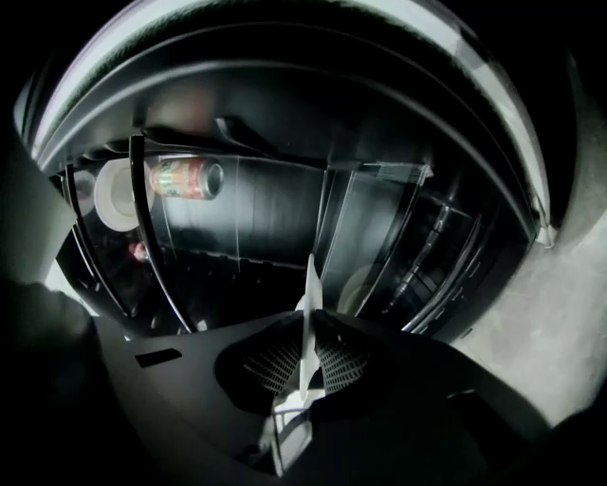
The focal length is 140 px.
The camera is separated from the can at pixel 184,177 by 6 inches.
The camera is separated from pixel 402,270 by 11 inches.
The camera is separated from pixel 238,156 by 10 inches.
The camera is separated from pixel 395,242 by 4 inches.
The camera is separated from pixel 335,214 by 9 inches.
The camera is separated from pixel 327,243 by 10 inches.
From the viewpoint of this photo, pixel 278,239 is 15 inches away.
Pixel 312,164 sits 11 inches from the camera.
